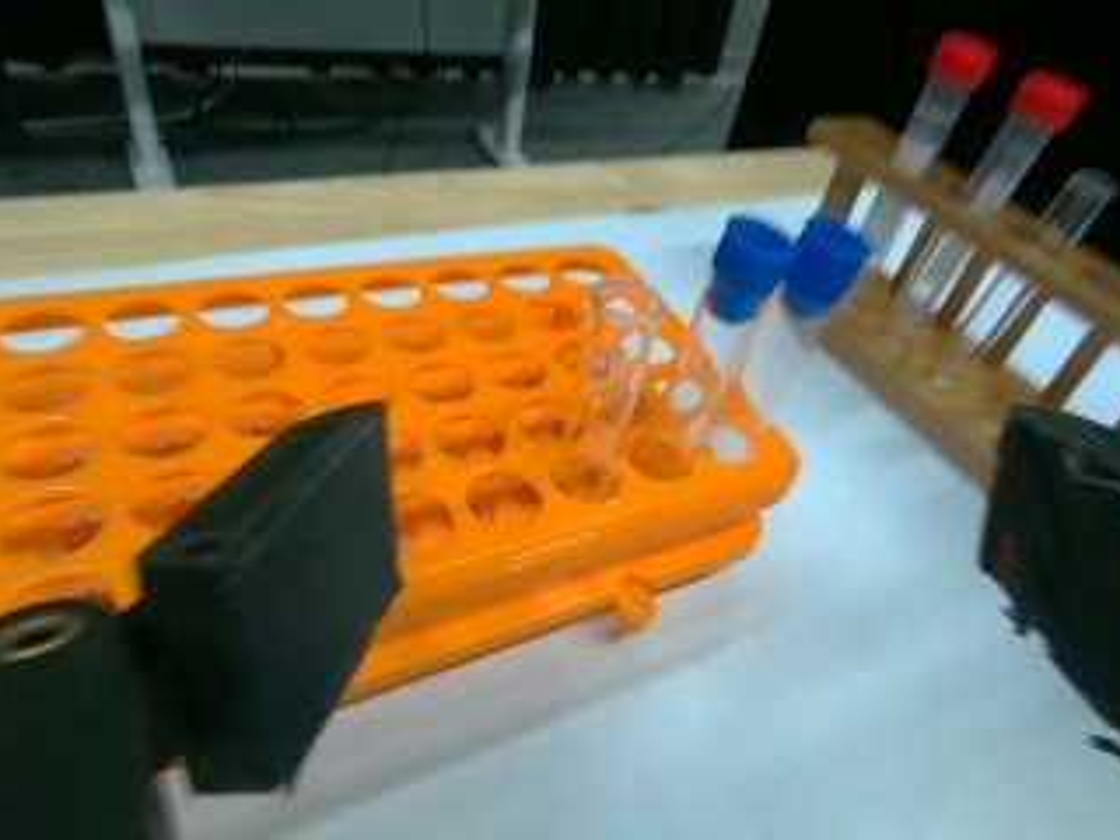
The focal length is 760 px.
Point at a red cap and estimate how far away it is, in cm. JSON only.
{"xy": [1048, 96], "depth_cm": 26.0}
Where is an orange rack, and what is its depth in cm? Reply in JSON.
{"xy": [82, 404], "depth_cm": 17.7}
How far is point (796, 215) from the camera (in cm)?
45.7
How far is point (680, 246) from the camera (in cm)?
39.7
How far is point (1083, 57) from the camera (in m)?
0.905
